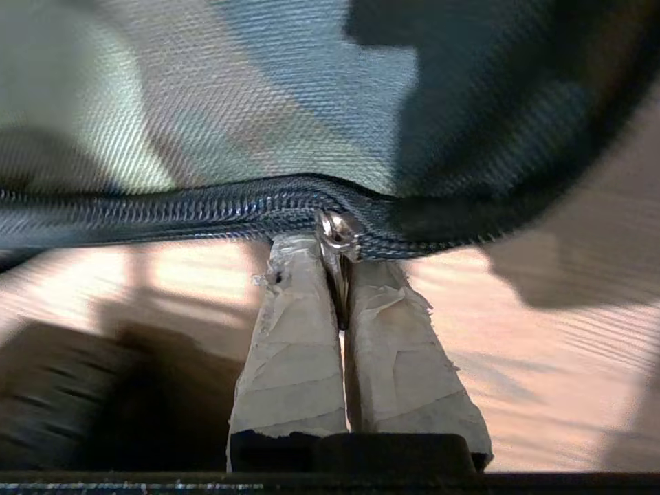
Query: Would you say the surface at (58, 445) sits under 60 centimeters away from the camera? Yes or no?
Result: yes
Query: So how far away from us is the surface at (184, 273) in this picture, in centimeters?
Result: 33.9 centimeters
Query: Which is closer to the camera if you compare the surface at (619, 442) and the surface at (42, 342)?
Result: the surface at (619, 442)
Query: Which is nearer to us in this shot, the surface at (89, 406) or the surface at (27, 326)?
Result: the surface at (89, 406)
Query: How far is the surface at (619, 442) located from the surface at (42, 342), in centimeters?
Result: 50.4 centimeters
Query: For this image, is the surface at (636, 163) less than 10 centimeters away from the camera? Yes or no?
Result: no
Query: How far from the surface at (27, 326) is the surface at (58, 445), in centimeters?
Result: 18.7 centimeters
